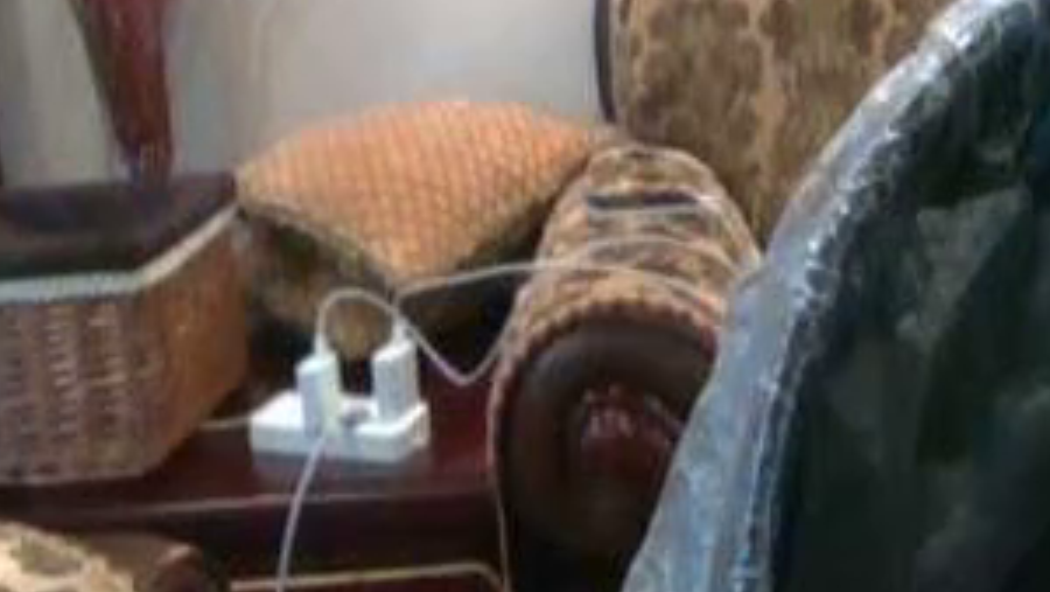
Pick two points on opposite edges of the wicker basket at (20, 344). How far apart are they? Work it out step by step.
Physical span: about 38.3 cm
Edges: (11, 190), (28, 480)
Span in pixels = sqrt((28 - 11)^2 + (480 - 190)^2) = 290 px
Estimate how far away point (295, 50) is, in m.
2.051
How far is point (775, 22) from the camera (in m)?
1.725
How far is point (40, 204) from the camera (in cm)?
156.1
